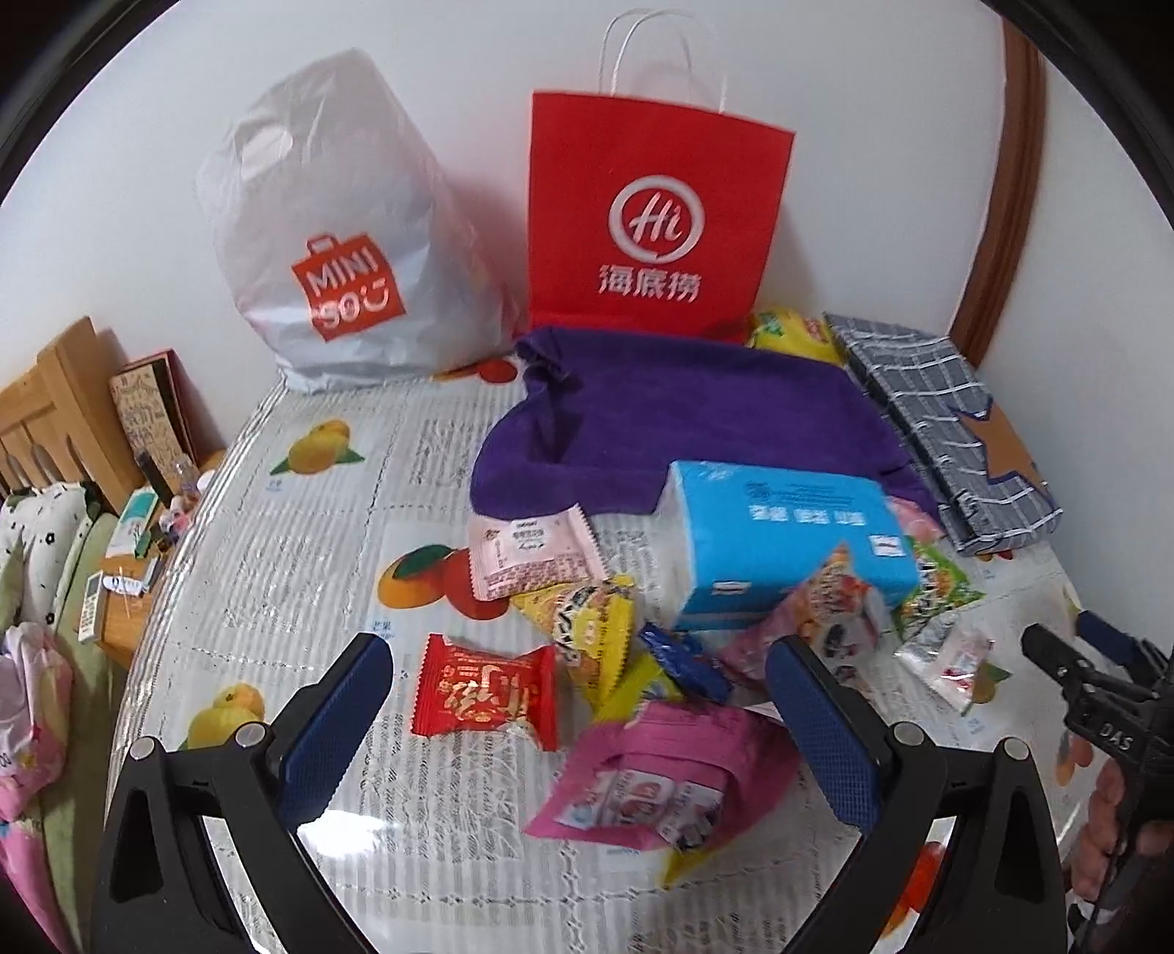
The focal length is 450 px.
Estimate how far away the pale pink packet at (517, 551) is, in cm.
27.3
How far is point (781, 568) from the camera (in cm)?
21.2
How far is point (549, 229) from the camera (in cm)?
34.4
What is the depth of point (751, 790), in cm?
14.5
